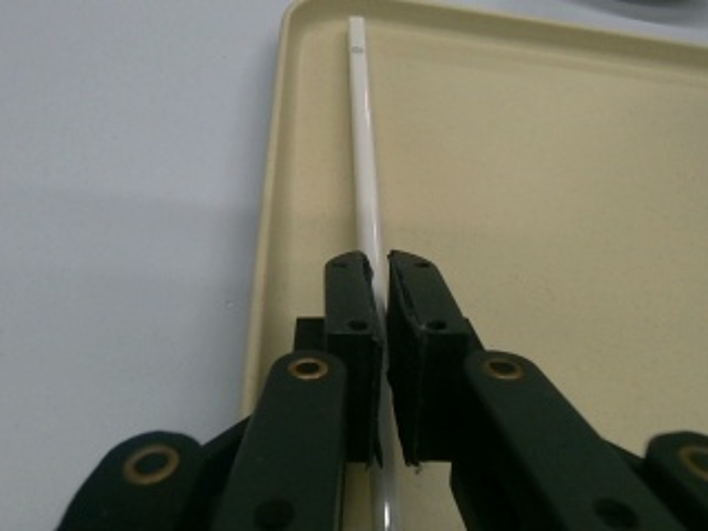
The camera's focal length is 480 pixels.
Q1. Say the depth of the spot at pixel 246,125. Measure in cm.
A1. About 16.4 cm.

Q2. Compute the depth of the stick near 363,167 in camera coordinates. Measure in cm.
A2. About 15.4 cm.

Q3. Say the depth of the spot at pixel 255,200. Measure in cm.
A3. About 14.4 cm.

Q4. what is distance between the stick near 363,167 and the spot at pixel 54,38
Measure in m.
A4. About 0.130 m.

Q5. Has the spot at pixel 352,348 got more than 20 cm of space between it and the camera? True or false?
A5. False.

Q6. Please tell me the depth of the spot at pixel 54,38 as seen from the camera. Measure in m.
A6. About 0.174 m.

